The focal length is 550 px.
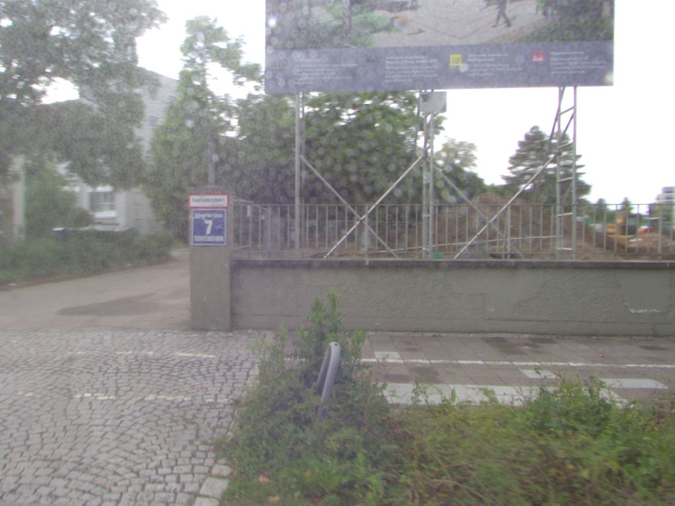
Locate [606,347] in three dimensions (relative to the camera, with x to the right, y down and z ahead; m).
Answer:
(3.30, 1.13, 7.43)

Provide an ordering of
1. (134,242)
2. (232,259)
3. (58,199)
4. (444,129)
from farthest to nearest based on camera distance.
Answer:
(58,199), (444,129), (134,242), (232,259)

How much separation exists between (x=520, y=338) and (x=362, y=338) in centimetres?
210

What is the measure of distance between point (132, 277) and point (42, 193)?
40540 millimetres

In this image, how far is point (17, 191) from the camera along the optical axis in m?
34.9

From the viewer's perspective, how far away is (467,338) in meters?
7.72

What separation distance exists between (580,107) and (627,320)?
9.71 feet

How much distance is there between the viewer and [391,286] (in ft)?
25.7

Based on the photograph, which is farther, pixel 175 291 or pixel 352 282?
pixel 175 291

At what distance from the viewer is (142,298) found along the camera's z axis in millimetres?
11249

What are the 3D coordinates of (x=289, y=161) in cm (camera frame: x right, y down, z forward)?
(-352, -636, 3937)

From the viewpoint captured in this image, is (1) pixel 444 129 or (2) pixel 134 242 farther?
(1) pixel 444 129

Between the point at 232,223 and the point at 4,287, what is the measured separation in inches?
305

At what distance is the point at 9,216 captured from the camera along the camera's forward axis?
34574 millimetres

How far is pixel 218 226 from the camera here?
25.1 feet

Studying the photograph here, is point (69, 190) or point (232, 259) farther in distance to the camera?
point (69, 190)

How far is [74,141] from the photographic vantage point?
56.2ft

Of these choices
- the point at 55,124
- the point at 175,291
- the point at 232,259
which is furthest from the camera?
the point at 55,124

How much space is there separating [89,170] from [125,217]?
48074mm

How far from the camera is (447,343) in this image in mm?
7385

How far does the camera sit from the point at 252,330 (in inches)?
306

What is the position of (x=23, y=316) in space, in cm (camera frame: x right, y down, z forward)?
(-518, 101, 851)

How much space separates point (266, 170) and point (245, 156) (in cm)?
278
